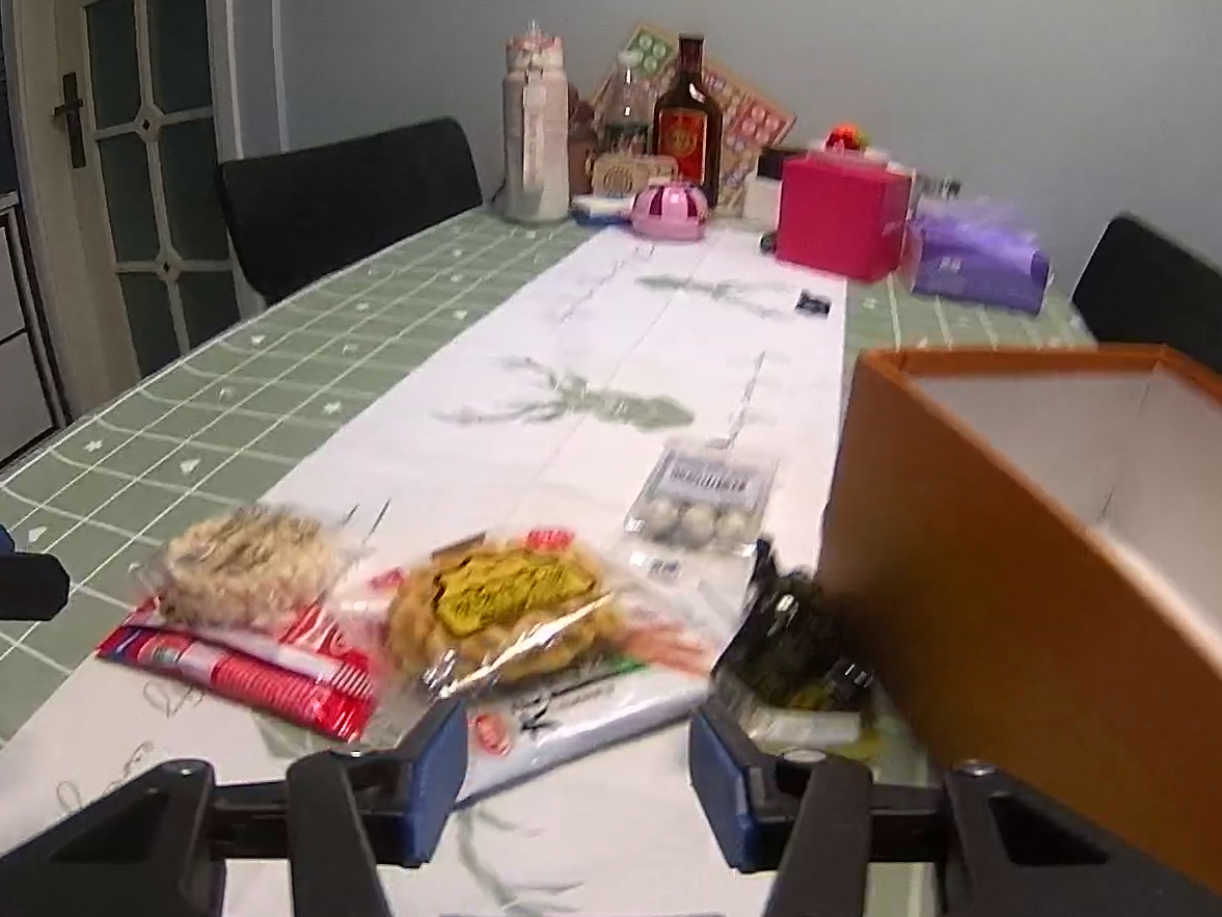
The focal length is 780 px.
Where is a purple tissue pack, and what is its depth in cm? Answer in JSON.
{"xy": [970, 262], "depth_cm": 69.7}
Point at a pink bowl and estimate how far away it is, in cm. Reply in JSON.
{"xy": [671, 210], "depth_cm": 82.6}
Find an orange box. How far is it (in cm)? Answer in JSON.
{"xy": [1074, 557], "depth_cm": 18.5}
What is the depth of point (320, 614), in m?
0.314
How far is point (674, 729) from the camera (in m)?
0.278
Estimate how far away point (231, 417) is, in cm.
48.4
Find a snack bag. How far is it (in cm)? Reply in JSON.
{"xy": [567, 659], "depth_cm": 28.1}
